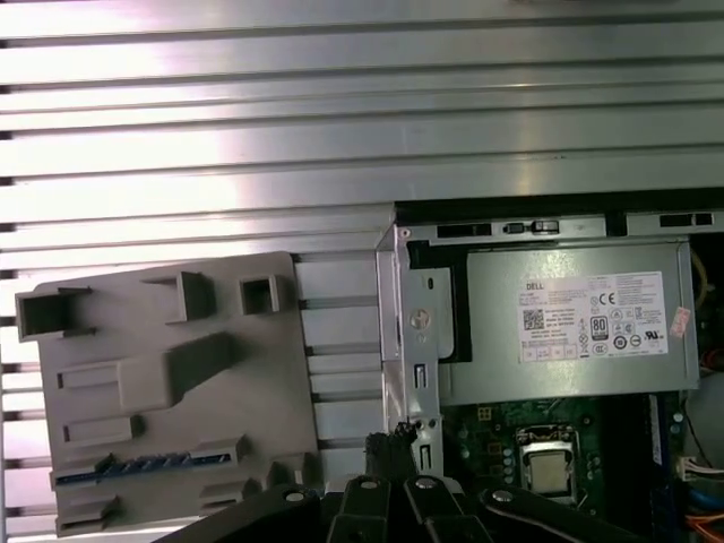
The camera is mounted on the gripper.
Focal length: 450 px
Which of the spot at (646, 274) or the spot at (98, 272) is the shorter distance from the camera?
1: the spot at (646, 274)
2: the spot at (98, 272)
1
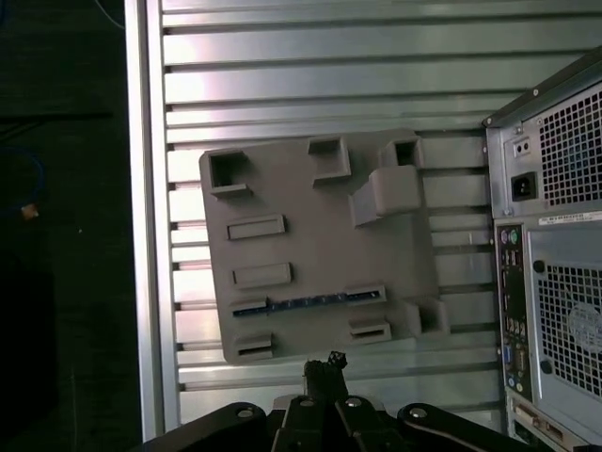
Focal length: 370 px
Which of the spot at (285, 408) or the spot at (177, 46) is the shorter distance from the camera?
1: the spot at (285, 408)
2: the spot at (177, 46)
1
